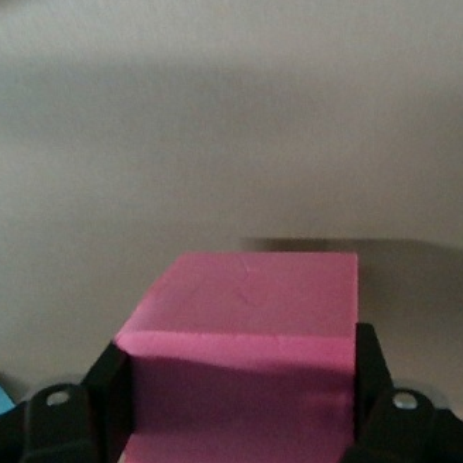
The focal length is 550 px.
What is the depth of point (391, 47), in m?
0.191
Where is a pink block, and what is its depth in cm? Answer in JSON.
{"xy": [239, 342], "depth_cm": 12.5}
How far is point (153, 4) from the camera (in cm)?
20.1
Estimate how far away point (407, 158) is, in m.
0.199
